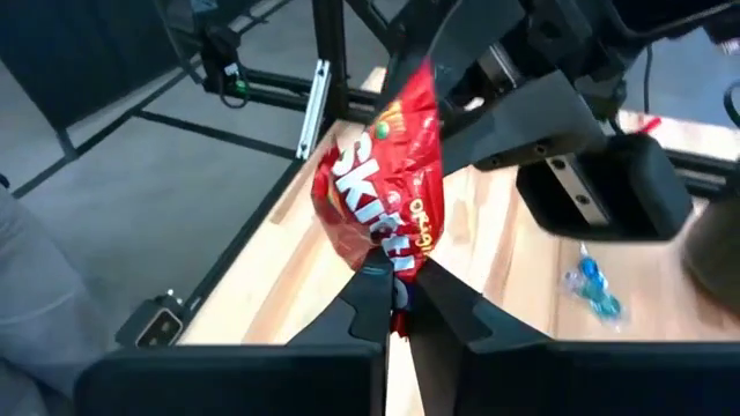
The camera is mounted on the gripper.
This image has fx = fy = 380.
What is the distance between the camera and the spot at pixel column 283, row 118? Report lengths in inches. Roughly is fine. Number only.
77
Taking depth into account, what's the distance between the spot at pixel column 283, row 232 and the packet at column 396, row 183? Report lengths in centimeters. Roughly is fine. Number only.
41
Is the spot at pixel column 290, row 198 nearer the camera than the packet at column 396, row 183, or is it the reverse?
packet at column 396, row 183
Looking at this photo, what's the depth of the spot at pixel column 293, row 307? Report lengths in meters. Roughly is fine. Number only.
0.42
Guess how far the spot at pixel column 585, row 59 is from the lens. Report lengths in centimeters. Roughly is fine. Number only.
14
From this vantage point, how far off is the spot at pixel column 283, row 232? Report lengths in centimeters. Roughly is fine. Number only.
49
